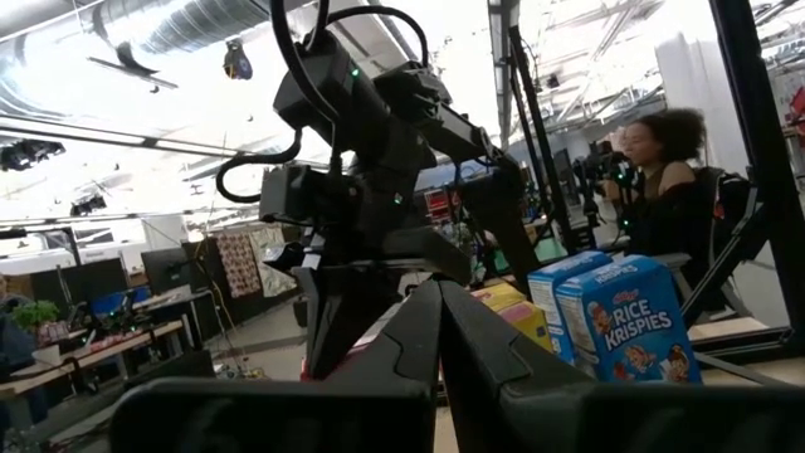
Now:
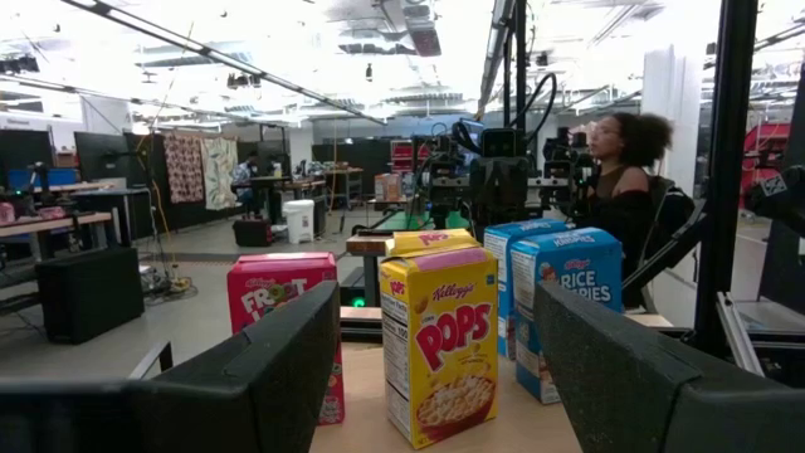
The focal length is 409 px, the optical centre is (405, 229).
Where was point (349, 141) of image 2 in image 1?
hidden
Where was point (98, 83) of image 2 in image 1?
[155, 205]
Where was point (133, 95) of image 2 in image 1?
[185, 207]
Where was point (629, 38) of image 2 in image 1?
[634, 39]
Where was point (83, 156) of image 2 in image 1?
[151, 273]
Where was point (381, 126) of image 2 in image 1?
hidden
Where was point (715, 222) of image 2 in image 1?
[775, 208]
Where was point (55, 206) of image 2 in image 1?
[134, 324]
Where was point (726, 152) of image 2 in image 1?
[763, 136]
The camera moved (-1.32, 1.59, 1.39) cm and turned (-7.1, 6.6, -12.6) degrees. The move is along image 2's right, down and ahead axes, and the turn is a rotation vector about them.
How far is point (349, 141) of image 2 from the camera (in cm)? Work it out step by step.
Same point in image 1: hidden, so can't triangulate
Estimated depth ≈ 556.6 cm
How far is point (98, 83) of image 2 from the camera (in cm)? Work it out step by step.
Same point in image 1: (155, 205)
Lens distortion: small
Corrected for the turn = (155, 205) rotated by (7.1, -6.6, 12.6) degrees = (97, 84)
Disparity in x = 97 - 98 = -1 px, too small to triangulate
Estimated depth ≈ 470.4 cm
